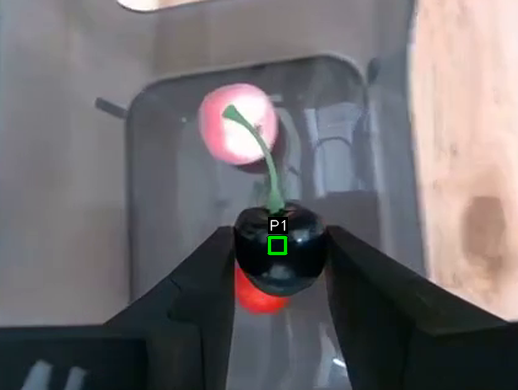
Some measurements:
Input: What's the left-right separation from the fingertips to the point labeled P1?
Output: 0.003 metres left
